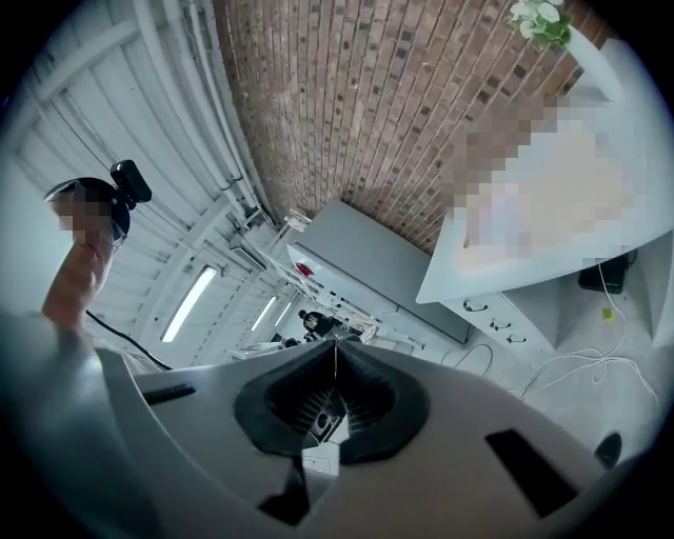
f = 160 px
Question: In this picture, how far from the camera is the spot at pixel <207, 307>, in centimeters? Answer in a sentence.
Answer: The estimated depth of the spot at pixel <207, 307> from the camera is 246.2 centimeters.

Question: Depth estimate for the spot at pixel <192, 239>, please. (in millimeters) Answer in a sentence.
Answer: Relative to the camera, the spot at pixel <192, 239> sits at a depth of 1400 millimeters.

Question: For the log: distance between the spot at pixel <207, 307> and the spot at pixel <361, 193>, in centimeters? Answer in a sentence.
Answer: As the crow flies, the spot at pixel <207, 307> to the spot at pixel <361, 193> is 324.4 centimeters.

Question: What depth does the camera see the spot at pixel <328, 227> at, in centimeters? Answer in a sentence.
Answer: The range from the camera to the spot at pixel <328, 227> is 107.6 centimeters.

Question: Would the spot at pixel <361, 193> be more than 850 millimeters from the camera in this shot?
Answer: Yes.

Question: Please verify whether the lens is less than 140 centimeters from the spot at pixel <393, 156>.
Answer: Yes.

